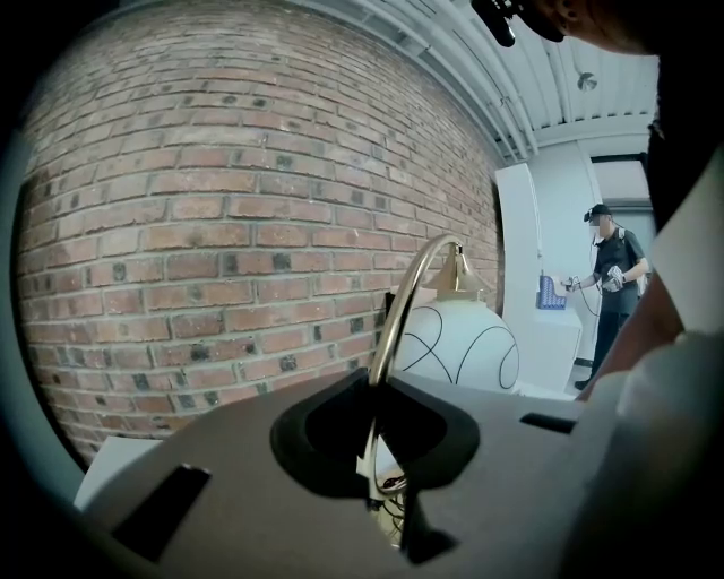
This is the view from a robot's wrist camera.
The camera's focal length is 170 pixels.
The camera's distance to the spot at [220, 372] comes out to 27.7 centimetres.
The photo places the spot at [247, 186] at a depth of 28.5 centimetres.
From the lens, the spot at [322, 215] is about 38.4 centimetres away.
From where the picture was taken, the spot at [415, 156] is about 55.2 centimetres away.
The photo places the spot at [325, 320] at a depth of 40.8 centimetres.
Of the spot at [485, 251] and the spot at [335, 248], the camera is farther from the spot at [485, 251].
